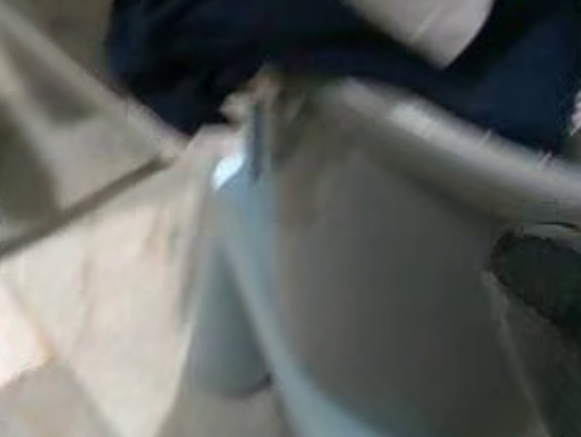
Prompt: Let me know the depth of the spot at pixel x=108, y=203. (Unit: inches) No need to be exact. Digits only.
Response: 41

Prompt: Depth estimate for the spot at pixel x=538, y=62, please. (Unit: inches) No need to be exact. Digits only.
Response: 13

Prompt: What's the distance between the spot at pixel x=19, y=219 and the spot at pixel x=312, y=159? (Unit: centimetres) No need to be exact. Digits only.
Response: 71

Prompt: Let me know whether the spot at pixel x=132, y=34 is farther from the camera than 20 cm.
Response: Yep

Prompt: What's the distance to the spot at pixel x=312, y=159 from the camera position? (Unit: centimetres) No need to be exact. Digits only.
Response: 40

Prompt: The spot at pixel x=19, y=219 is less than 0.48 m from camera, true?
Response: Nope

